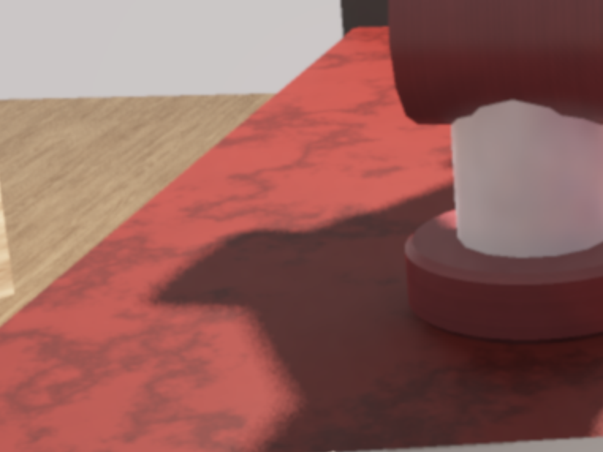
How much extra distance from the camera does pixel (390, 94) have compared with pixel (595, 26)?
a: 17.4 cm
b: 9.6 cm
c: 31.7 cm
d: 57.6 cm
d
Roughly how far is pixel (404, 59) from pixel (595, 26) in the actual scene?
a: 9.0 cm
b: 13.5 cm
a
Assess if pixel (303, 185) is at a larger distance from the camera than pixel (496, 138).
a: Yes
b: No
a
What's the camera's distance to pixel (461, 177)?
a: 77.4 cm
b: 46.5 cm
a
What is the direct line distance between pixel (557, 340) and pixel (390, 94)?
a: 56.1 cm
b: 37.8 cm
a
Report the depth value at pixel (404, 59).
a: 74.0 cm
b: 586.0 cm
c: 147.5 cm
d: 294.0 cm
a
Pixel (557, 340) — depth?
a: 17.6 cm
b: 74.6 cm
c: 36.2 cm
b
